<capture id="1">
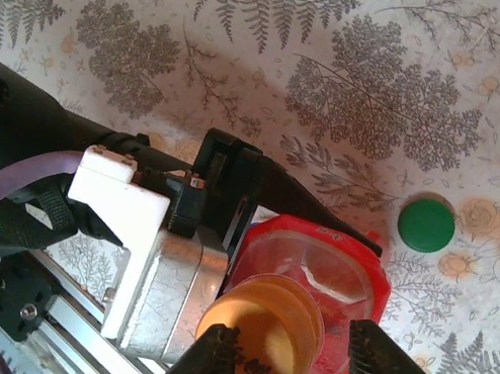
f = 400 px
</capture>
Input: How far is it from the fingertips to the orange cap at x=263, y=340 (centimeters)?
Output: That's about 0.7 cm.
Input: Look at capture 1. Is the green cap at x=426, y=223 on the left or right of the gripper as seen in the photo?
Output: Right.
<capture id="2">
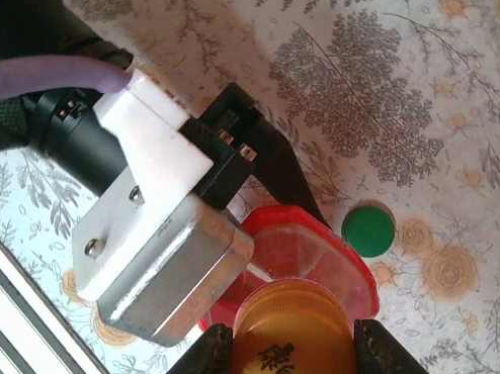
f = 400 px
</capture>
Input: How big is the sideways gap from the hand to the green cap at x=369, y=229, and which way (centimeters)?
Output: Looks like 6.2 cm to the right.
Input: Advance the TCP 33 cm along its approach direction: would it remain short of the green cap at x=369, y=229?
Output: Nope.
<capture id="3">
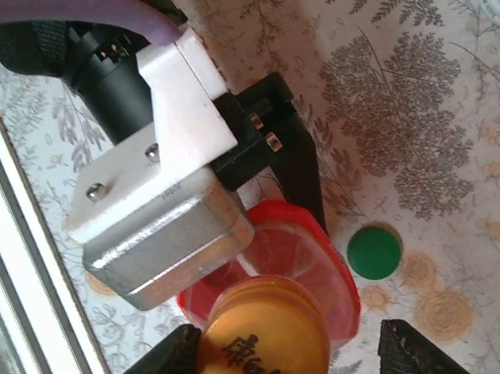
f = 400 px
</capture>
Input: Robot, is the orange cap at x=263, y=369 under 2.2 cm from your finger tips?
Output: Yep.
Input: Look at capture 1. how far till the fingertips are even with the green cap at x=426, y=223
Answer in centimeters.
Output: 18.4 cm forward.
